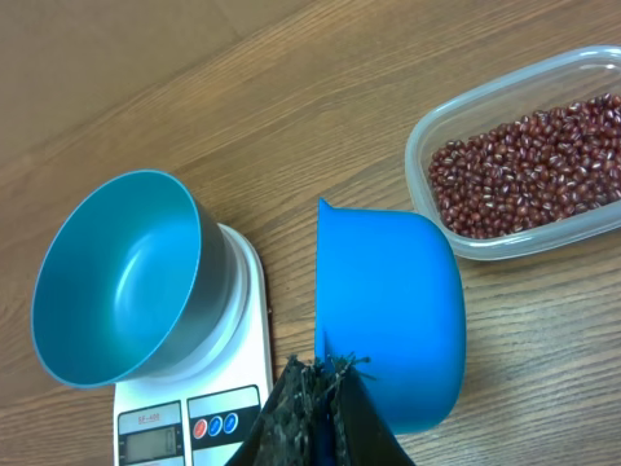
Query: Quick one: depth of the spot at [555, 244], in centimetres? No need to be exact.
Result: 23 centimetres
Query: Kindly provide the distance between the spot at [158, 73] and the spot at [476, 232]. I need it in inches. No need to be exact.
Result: 19 inches
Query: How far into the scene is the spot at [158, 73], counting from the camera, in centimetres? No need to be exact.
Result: 56 centimetres
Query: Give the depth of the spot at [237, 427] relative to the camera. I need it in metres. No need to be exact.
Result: 0.32 metres
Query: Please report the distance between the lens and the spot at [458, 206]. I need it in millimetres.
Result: 281 millimetres
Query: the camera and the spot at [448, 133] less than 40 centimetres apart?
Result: yes
